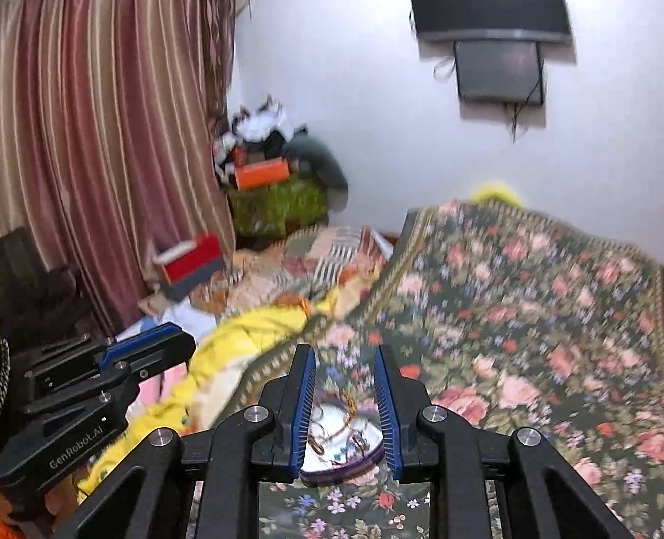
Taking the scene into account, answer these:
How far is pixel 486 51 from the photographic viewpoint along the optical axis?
0.979 metres

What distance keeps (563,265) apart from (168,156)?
1905 mm

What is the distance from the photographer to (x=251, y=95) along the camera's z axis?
192.5 centimetres

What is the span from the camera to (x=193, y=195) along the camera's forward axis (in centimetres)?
171.6

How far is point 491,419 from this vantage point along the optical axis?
0.888 ft

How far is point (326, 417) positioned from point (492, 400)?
0.185 m

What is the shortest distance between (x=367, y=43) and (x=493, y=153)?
0.872m

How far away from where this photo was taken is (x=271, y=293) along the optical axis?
902 millimetres

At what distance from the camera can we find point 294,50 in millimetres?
1581

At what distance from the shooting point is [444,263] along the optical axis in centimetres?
66.0

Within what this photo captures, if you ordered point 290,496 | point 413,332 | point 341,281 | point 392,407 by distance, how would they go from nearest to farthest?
1. point 392,407
2. point 290,496
3. point 413,332
4. point 341,281

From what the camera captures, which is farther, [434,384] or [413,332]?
[413,332]

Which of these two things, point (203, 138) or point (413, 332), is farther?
point (203, 138)

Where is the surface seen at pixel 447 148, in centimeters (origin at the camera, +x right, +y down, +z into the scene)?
(56.4, -60.0, 138.8)

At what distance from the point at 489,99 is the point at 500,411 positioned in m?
1.318

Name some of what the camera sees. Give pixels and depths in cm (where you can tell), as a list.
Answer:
- yellow cloth (259, 329): 57.1 cm
- striped curtain (87, 121)
- floral bedspread (527, 324): 43.0 cm

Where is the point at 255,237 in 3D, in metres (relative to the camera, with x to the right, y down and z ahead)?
(-0.457, -0.193, 1.817)

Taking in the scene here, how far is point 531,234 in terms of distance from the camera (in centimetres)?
69.1
